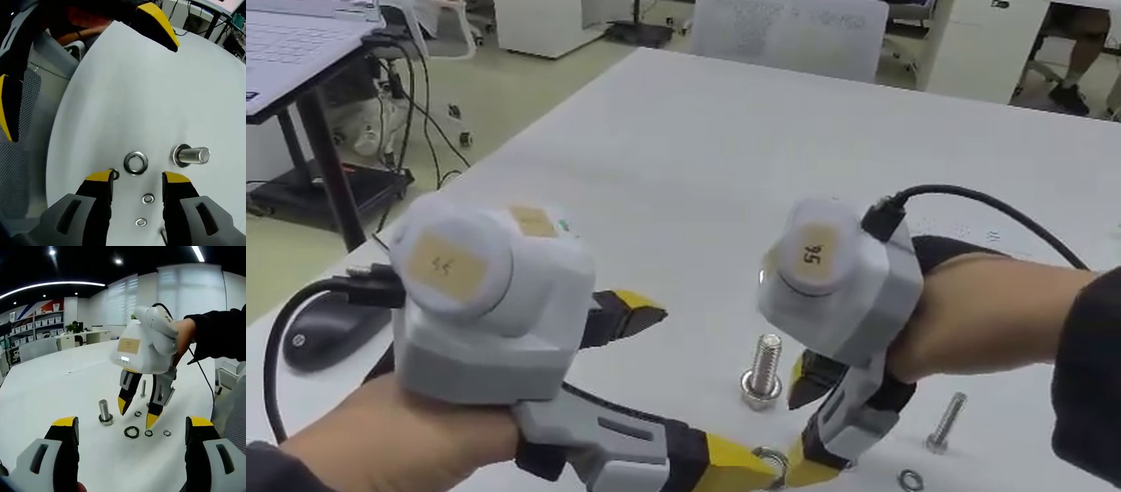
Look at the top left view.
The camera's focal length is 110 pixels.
Is the upright large bolt at x=193, y=154 further back in the scene than the large washer at x=135, y=162? (yes/no)
No.

Is pixel x=56, y=89 further back in the scene than pixel x=148, y=134? (yes/no)
Yes.

Is pixel x=98, y=167 further back in the scene than pixel x=80, y=110? (yes/no)
No.

Guess how far pixel x=200, y=122 is from the lens.
6.2 inches.

Estimate the distance from the camera to pixel x=213, y=100.
6.6 inches.

How far does pixel x=118, y=140 lie from the point of view of this shot?
6.4 inches.

